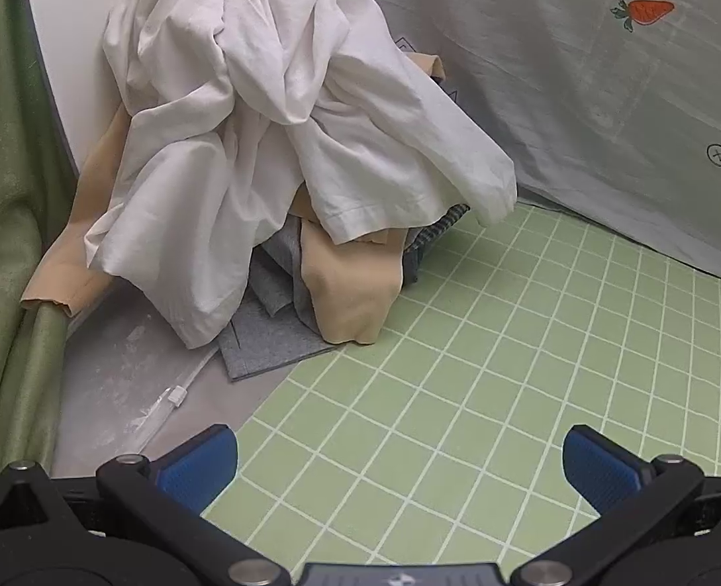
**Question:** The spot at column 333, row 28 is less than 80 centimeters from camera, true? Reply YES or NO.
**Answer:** YES

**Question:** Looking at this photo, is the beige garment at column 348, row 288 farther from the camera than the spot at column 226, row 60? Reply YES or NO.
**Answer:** YES

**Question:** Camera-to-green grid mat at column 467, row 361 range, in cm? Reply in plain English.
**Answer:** The camera sees the green grid mat at column 467, row 361 at a depth of 40.7 centimeters.

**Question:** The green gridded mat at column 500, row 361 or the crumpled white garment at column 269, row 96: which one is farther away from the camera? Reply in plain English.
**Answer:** Out of the green gridded mat at column 500, row 361 and the crumpled white garment at column 269, row 96, the one further from the camera is the green gridded mat.

